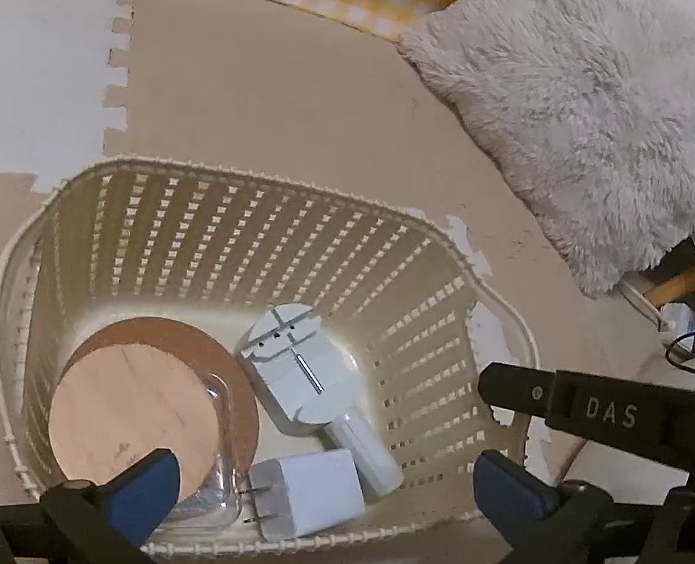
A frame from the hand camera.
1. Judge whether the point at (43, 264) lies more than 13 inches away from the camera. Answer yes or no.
no
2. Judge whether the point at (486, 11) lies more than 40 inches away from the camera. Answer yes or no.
no
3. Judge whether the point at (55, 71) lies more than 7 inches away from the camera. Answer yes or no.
yes
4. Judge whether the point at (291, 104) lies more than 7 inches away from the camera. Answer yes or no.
yes
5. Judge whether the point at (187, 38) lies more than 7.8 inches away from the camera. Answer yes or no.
yes
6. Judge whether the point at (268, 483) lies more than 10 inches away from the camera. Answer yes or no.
no
